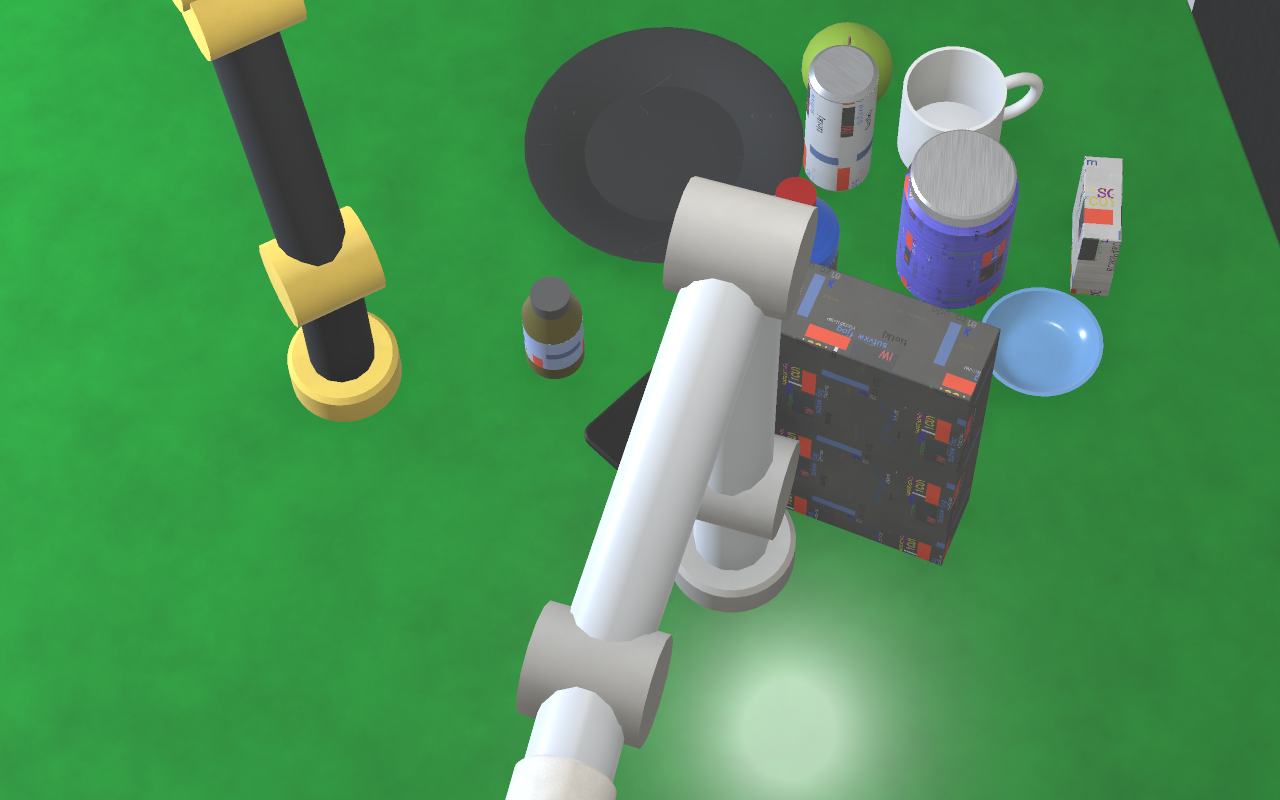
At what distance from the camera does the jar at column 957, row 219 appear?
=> 2.15 meters
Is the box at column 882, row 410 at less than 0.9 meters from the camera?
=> no
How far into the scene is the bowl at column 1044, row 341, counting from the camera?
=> 2.24 meters
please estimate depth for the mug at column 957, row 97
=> 2.34 meters
